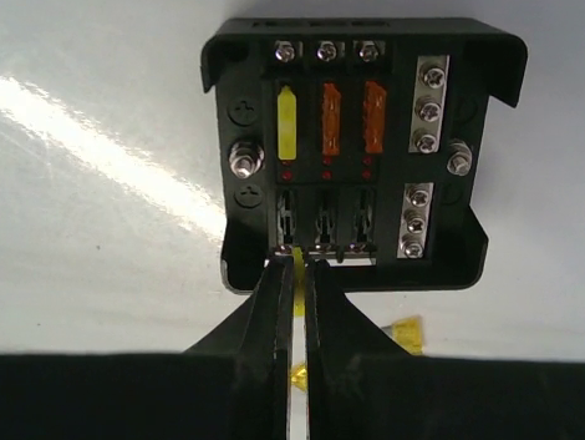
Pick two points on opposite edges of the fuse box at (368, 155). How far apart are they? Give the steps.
Real size ~ 8.6 cm
Endpoints: (220, 155), (479, 155)
Apparent size = 479 - 220 = 259 px
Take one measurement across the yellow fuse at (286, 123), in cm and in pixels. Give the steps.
Real size ~ 2.1 cm
Endpoints: (286, 86), (286, 160)
Apparent size = 160 - 86 = 74 px
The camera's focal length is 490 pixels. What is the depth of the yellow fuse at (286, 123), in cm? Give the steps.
Depth = focal length * real size / apparent size = 490 * 2.1 / 74 = 13.9 cm
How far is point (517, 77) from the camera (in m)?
0.13
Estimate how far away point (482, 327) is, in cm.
22.2
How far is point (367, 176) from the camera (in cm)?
15.5
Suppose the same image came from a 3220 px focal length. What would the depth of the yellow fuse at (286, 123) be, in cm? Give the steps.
Depth = focal length * real size / apparent size = 3220 * 2.1 / 74 = 91.4 cm
